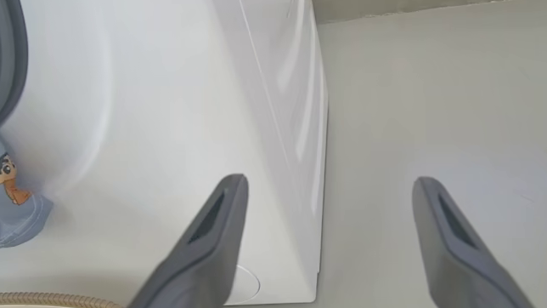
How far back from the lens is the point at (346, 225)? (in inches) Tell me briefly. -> The camera is 22.4 inches from the point at (346, 225).
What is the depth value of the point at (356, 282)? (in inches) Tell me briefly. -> That's 20.1 inches.
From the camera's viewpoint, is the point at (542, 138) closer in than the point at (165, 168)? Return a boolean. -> false
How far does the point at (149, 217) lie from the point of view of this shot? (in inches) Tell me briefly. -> Depth: 15.7 inches.
